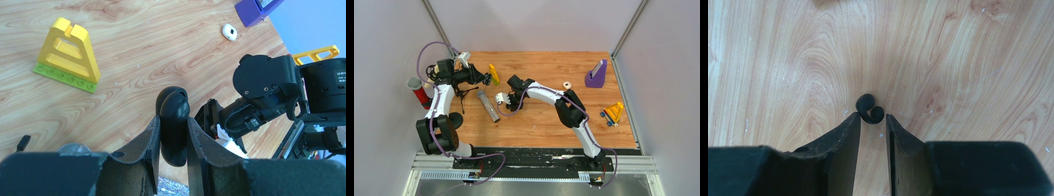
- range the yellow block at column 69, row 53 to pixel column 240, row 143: 29.8 cm
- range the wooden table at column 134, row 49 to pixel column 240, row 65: 25.1 cm
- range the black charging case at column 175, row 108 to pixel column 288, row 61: 15.1 cm
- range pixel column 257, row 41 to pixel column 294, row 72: 53.3 cm
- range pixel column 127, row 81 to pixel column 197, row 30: 27.1 cm
